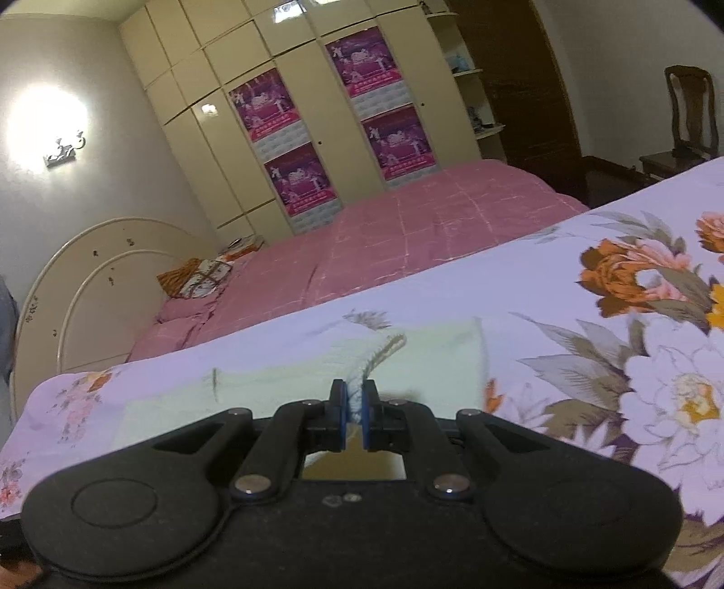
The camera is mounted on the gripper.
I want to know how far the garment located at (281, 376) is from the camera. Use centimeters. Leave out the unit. 30.4
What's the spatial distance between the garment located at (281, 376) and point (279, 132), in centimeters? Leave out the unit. 226.0
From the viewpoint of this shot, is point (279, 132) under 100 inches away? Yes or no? yes
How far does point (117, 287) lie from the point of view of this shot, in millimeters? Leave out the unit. 1362
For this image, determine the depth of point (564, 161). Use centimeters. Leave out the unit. 248.8
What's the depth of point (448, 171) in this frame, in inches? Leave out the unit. 68.8
